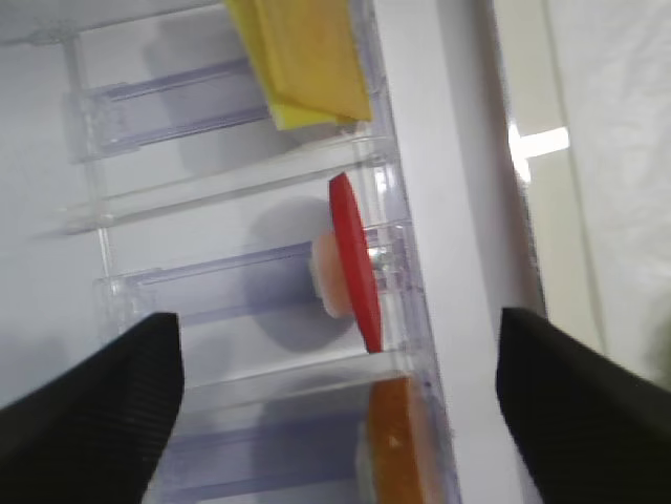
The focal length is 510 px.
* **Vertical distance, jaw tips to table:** 16.3 cm
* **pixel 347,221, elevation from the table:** 7.5 cm
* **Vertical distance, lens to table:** 28.2 cm
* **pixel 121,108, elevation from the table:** 0.0 cm
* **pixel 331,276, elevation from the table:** 5.9 cm
